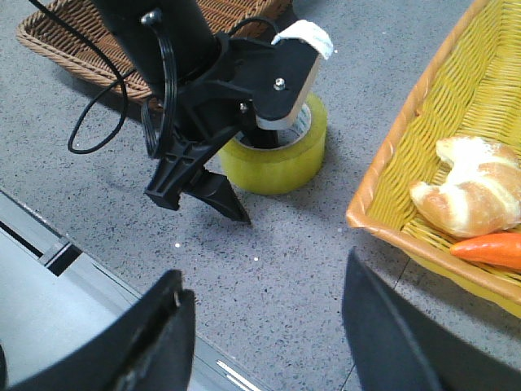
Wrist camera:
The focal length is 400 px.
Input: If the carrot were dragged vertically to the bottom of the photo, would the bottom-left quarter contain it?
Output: no
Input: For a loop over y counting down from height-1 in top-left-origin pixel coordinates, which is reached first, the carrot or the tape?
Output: the carrot
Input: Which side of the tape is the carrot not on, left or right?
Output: left
